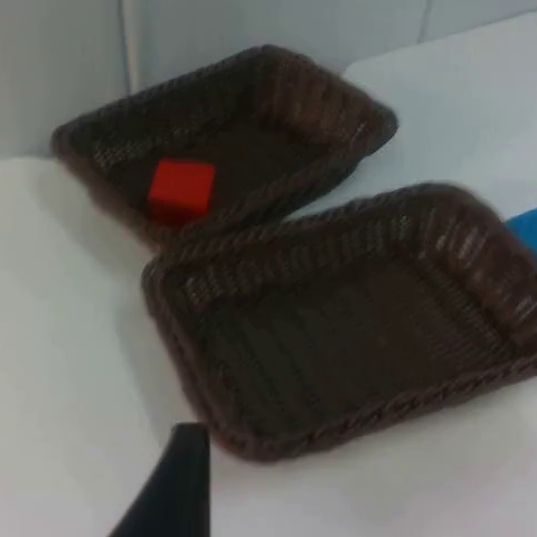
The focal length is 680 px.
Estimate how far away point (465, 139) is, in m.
0.739
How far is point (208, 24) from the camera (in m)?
0.715
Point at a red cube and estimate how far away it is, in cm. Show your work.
Location: (180, 190)
Edges: (150, 188), (209, 198)
Size in the image = √((209 − 150)² + (198 − 188)²) = 60 px
Real size ≈ 5.1 cm
Distance = focal length × real size ÷ size in the image = 680 × 5.1 ÷ 60 = 57.8 cm
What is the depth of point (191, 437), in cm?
10.7
